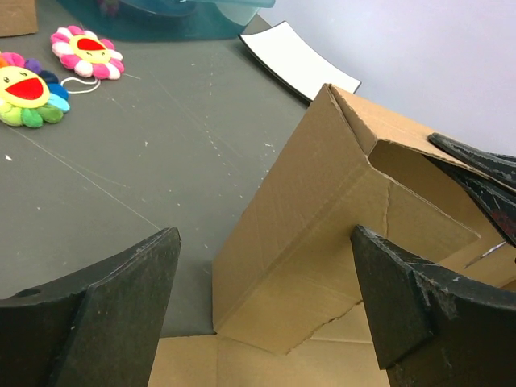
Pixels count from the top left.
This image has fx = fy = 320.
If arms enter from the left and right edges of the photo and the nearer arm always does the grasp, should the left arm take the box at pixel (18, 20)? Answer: Yes.
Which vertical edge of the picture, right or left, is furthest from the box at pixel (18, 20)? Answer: Right.
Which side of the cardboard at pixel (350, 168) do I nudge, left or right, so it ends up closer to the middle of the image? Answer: Right.
